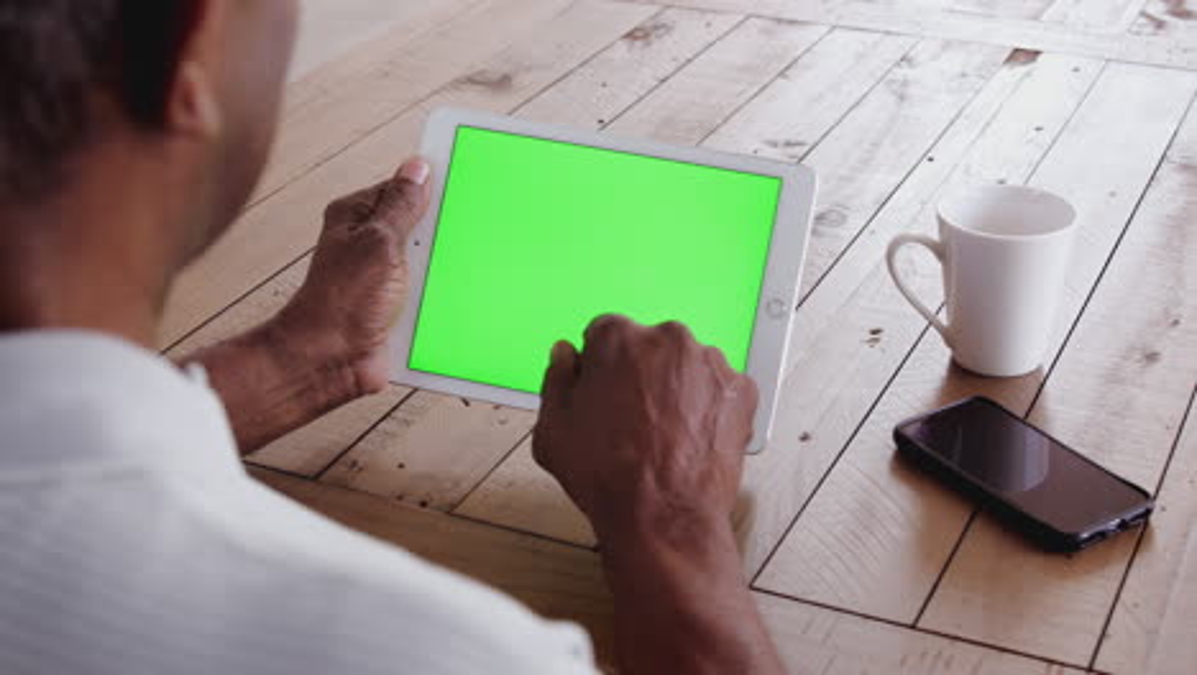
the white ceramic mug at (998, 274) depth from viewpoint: 1.55 m
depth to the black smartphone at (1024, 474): 1.45 m
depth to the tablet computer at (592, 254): 1.50 m
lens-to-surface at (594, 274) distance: 1.49 m
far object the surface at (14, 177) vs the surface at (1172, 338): the surface at (1172, 338)
